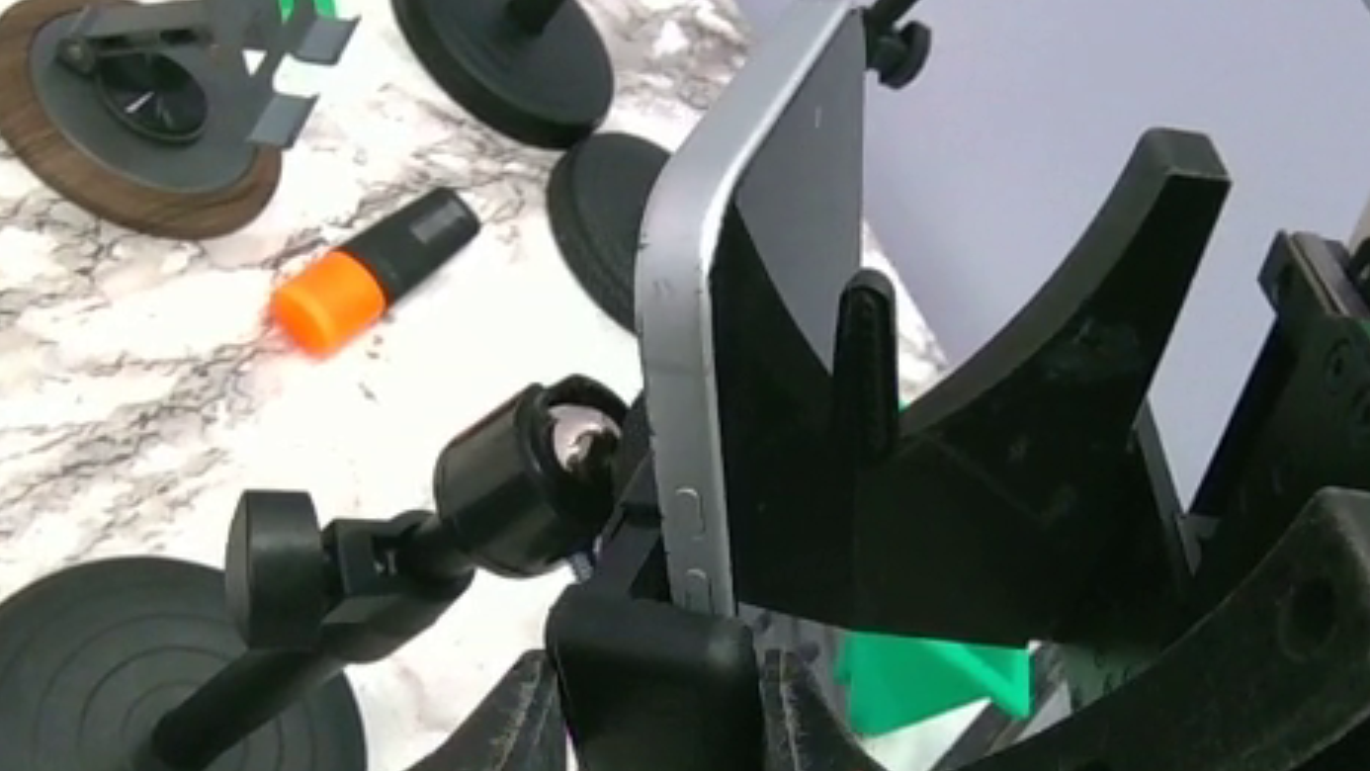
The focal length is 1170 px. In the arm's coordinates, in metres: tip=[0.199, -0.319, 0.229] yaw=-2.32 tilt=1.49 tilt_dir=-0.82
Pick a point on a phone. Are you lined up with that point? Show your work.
Phone: at (751, 220)
Where the gripper would land if lowered vertically: (666, 680)
Offset right in the picture: about -0.023 m (measured in the arm's xy plane; from this camera angle, the point appears right of the landing spot)
Offset up in the picture: about 0.032 m
Picture right, in the arm's axes = (cos(yaw), sin(yaw)) = (cos(-2.32), sin(-2.32)) = (-0.681, -0.732)
Picture up, in the arm's axes = (-sin(yaw), cos(yaw)) = (0.732, -0.681)
Move = offset right * picture right + offset up * picture up = -0.023 * (-0.681, -0.732) + 0.032 * (0.732, -0.681) = (0.039, -0.005) m
Target = tip + move = (0.199, -0.319) + (0.039, -0.005) = (0.238, -0.324) m
Length of the move = sqrt(0.039^2 + (-0.005)^2) = 0.039 m
Lined up (within 0.02 m)? 0.039 >= 0.02, so no
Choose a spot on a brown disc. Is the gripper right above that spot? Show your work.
Brown disc: at (197, 214)
Where the gripper would land if lowered vertically: (666, 680)
Offset right in the picture: about -0.044 m
Offset up in the picture: about 0.232 m
Picture right, in the arm's axes = (cos(yaw), sin(yaw)) = (cos(-2.32), sin(-2.32)) = (-0.681, -0.732)
Picture up, in the arm's axes = (-sin(yaw), cos(yaw)) = (0.732, -0.681)
Move = offset right * picture right + offset up * picture up = -0.044 * (-0.681, -0.732) + 0.232 * (0.732, -0.681) = (0.200, -0.126) m
Target = tip + move = (0.199, -0.319) + (0.200, -0.126) = (0.399, -0.445) m
Length of the move = sqrt(0.200^2 + (-0.126)^2) = 0.236 m
Lined up (within 0.02 m)? 0.236 >= 0.02, so no
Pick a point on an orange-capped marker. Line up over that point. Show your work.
Orange-capped marker: at (348, 289)
Where the gripper would land if lowered vertically: (666, 680)
Offset right in the picture: about 0.007 m (measured in the arm's xy plane; from this camera angle, the point appears left of the landing spot)
Offset up in the picture: about 0.225 m
Picture right, in the arm's axes = (cos(yaw), sin(yaw)) = (cos(-2.32), sin(-2.32)) = (-0.681, -0.732)
Picture up, in the arm's axes = (-sin(yaw), cos(yaw)) = (0.732, -0.681)
Move = offset right * picture right + offset up * picture up = 0.007 * (-0.681, -0.732) + 0.225 * (0.732, -0.681) = (0.160, -0.158) m
Target = tip + move = (0.199, -0.319) + (0.160, -0.158) = (0.359, -0.477) m
Length of the move = sqrt(0.160^2 + (-0.158)^2) = 0.225 m
Lined up to begin with (within 0.02 m)? 0.225 >= 0.02, so no
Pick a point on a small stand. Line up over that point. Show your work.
Small stand: at (131, 105)
Where the gripper would land if lowered vertically: (666, 680)
Offset right in the picture: about -0.074 m
Offset up in the picture: about 0.257 m
Picture right, in the arm's axes = (cos(yaw), sin(yaw)) = (cos(-2.32), sin(-2.32)) = (-0.681, -0.732)
Picture up, in the arm's axes = (-sin(yaw), cos(yaw)) = (0.732, -0.681)
Move = offset right * picture right + offset up * picture up = -0.074 * (-0.681, -0.732) + 0.257 * (0.732, -0.681) = (0.239, -0.121) m
Target = tip + move = (0.199, -0.319) + (0.239, -0.121) = (0.438, -0.440) m
Length of the move = sqrt(0.239^2 + (-0.121)^2) = 0.268 m
Lined up to begin with (within 0.02 m)? 0.268 >= 0.02, so no
